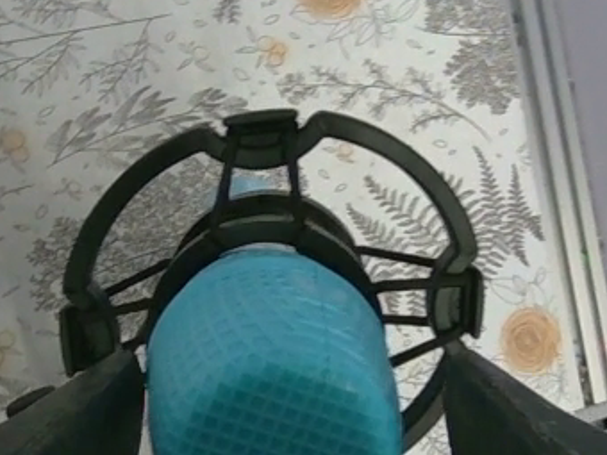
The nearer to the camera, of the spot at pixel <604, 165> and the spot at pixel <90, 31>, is the spot at pixel <90, 31>.
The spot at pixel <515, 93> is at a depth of 18.6 inches.
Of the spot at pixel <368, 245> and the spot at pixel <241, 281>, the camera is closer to the spot at pixel <241, 281>.
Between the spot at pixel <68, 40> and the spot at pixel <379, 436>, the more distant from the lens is the spot at pixel <68, 40>.
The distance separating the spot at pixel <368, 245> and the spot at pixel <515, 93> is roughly 5.3 inches.
